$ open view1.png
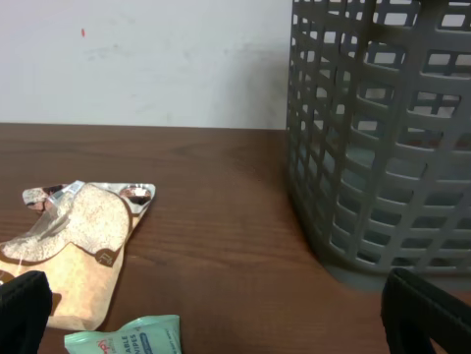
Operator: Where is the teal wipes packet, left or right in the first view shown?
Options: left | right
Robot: left
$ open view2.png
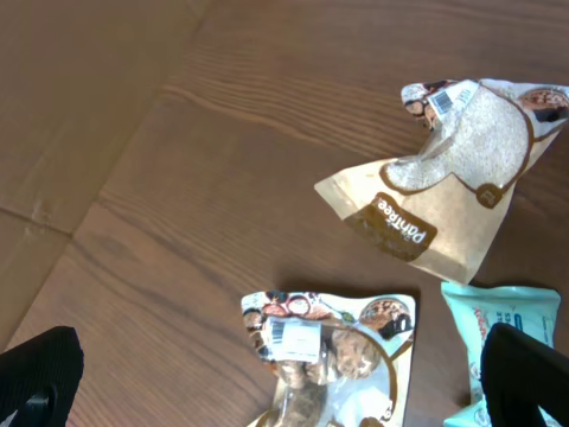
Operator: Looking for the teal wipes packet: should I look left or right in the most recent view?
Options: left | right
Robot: right
